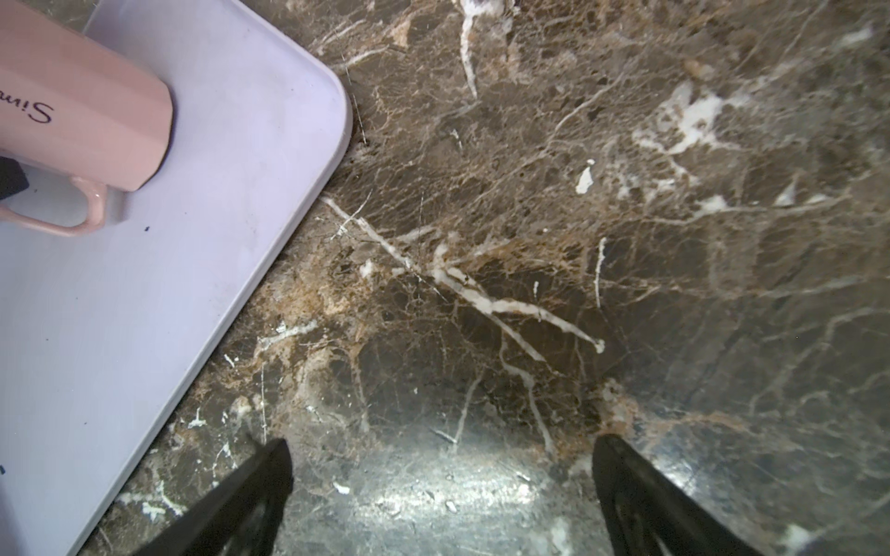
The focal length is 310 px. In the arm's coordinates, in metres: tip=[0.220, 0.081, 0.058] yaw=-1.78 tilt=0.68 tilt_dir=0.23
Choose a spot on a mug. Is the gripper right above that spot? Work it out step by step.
Mug: pixel (85, 107)
Going straight down, the gripper lands at: (477, 409)
Offset right in the image ~ -0.225 m
Offset up in the image ~ 0.158 m
Image right, in the arm's axes = (cos(yaw), sin(yaw)) = (cos(-1.78), sin(-1.78)) = (-0.208, -0.978)
Image up, in the arm's axes = (-sin(yaw), cos(yaw)) = (0.978, -0.208)
Move = offset right * image right + offset up * image up = -0.225 * (-0.208, -0.978) + 0.158 * (0.978, -0.208) = (0.201, 0.187) m
Goal = tip + move = (0.220, 0.081) + (0.201, 0.187) = (0.421, 0.268) m
Distance to move = sqrt(0.201**2 + 0.187**2) = 0.275 m
Lined up (within 0.02 m)? 0.275 >= 0.02, so no
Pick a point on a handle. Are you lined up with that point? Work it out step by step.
Handle: pixel (94, 190)
Going straight down, the gripper lands at: (477, 409)
Offset right in the image ~ -0.264 m
Offset up in the image ~ 0.124 m
Image right, in the arm's axes = (cos(yaw), sin(yaw)) = (cos(-1.78), sin(-1.78)) = (-0.208, -0.978)
Image up, in the arm's axes = (-sin(yaw), cos(yaw)) = (0.978, -0.208)
Move = offset right * image right + offset up * image up = -0.264 * (-0.208, -0.978) + 0.124 * (0.978, -0.208) = (0.176, 0.232) m
Goal = tip + move = (0.220, 0.081) + (0.176, 0.232) = (0.396, 0.313) m
Distance to move = sqrt(0.176**2 + 0.232**2) = 0.291 m
Lined up (within 0.02 m)? 0.291 >= 0.02, so no
